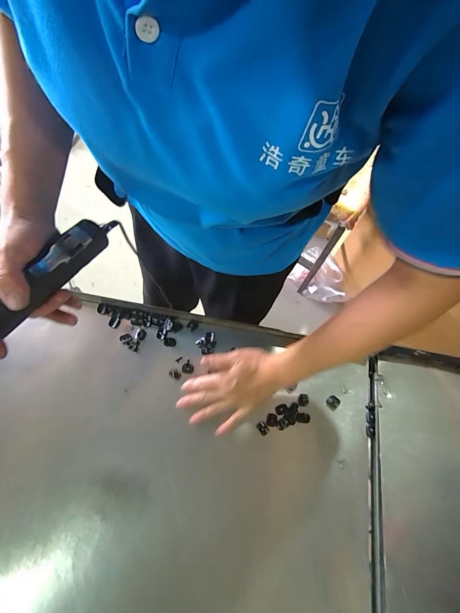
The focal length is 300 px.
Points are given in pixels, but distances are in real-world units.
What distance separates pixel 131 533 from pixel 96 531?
0.05m

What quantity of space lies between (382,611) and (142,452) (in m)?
0.38

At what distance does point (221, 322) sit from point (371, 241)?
0.70m

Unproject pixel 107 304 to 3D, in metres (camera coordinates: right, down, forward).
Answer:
(-0.215, -0.003, 0.520)

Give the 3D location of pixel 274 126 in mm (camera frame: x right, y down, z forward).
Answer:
(26, -108, 177)

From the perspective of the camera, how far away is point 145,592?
0.38 metres

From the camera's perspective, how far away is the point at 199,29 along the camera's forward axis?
15.4 centimetres

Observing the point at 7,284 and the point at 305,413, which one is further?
the point at 305,413

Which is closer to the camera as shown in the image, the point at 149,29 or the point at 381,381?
the point at 149,29

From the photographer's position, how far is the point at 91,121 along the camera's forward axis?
0.22m

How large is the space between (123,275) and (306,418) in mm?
1109

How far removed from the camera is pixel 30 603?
0.37 meters

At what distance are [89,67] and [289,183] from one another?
150mm

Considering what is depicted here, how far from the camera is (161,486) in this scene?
0.43 meters

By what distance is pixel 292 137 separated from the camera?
0.18 metres

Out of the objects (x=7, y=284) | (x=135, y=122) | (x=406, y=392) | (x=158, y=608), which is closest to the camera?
(x=135, y=122)

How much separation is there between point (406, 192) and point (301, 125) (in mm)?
90

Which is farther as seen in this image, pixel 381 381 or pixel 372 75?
pixel 381 381

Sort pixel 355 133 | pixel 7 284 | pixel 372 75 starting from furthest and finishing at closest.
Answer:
pixel 7 284 → pixel 355 133 → pixel 372 75

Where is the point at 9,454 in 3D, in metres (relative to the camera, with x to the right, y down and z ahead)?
(-0.329, 0.220, 0.441)

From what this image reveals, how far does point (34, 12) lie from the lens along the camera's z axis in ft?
0.58

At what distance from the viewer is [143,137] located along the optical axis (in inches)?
8.52

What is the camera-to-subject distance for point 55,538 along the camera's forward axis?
399mm
